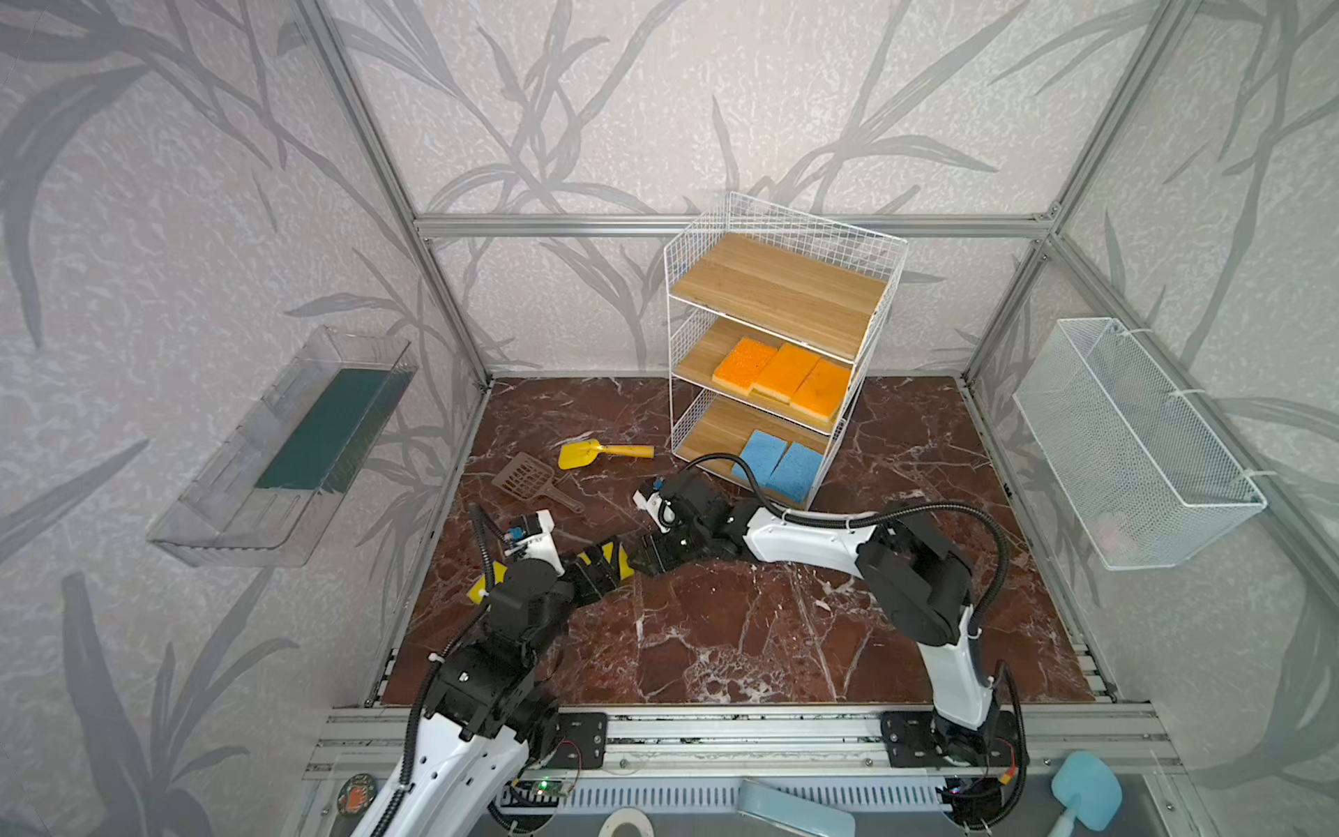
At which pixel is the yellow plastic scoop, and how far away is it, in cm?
(578, 453), 107.7 cm
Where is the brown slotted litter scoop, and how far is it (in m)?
(524, 476), 1.054 m
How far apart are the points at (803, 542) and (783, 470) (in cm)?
43.6
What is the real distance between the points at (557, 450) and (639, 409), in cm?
20.3
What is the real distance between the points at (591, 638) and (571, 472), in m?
0.342
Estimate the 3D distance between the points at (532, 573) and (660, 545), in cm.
25.6
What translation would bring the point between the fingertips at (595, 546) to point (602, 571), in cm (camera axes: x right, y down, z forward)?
3.0, 1.0, -9.3
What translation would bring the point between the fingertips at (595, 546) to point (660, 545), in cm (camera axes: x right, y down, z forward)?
9.5, 0.5, 2.5
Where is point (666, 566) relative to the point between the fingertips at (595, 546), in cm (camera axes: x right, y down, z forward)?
10.6, 3.6, 1.8
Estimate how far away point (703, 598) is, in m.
0.894
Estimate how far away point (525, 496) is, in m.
1.016
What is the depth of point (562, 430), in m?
1.137
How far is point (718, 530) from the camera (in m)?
0.693
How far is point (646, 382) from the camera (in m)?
1.225
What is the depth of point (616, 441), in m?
1.120
